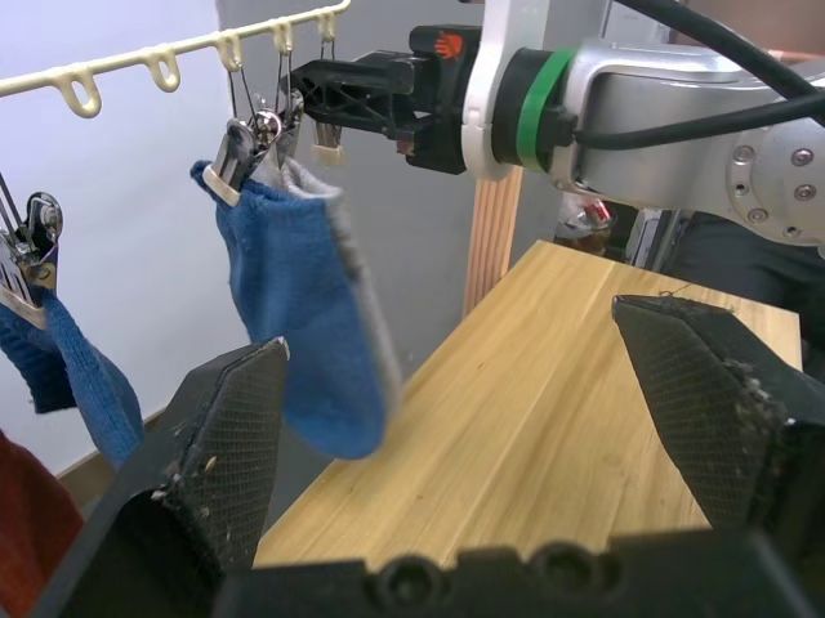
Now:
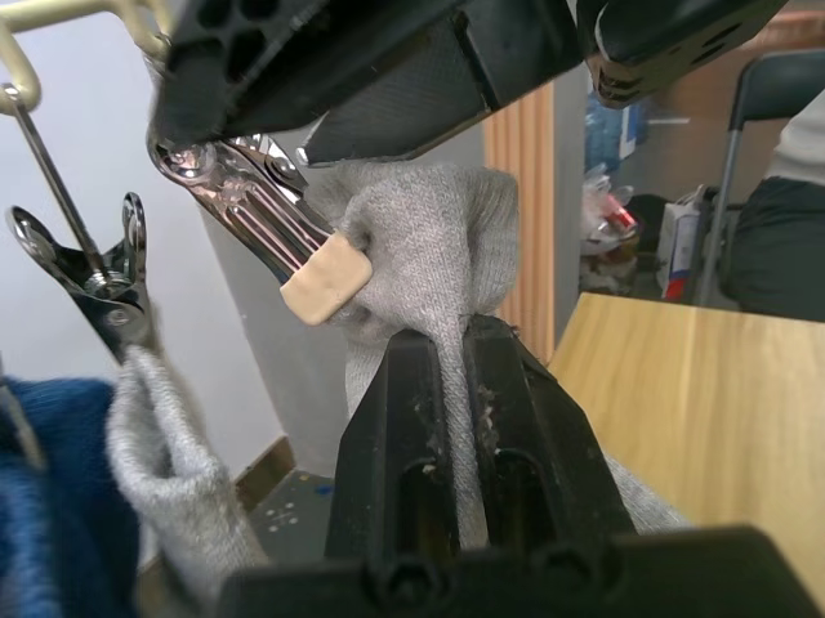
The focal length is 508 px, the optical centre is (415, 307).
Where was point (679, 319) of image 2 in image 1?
[601, 267]
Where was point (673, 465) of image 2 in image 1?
[567, 343]
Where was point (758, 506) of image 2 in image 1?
[611, 369]
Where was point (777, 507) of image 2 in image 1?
[622, 371]
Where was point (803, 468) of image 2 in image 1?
hidden
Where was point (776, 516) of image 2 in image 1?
[620, 375]
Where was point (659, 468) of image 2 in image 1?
[558, 343]
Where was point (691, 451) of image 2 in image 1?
[581, 338]
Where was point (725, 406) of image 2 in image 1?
[612, 318]
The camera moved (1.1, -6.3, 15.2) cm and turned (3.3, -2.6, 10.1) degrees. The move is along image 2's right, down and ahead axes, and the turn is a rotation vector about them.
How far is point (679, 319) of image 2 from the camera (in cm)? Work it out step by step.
Match in image 1: (601, 267)
Lens distortion: small
Corrected for the turn = (601, 267) rotated by (-3.3, 2.6, -10.1) degrees = (619, 261)
Parallax in x = 619 - 679 = -60 px
Pixels from centre = 619 - 415 = 204 px
Depth = (focal length · move right - pixels from centre · move ahead) / parallax = (508 · 1.1 - 204 · 15.2) / (-60) = (558.8 - 3100.8) / (-60) = -2542 / (-60) = 42.4 cm
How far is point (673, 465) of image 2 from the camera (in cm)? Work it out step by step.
Match in image 1: (567, 343)
Lens distortion: small
Corrected for the turn = (567, 343) rotated by (-3.3, 2.6, -10.1) degrees = (600, 343)
Parallax in y = 343 - 465 = -122 px
Pixels from centre = 343 - 307 = 36 px
Depth = (focal length · move down - pixels from centre · move ahead) / parallax = (508 · (-6.3) - 36 · 15.2) / (-122) = (-3200.4 - 547.2) / (-122) = -3747.6 / (-122) = 30.7 cm
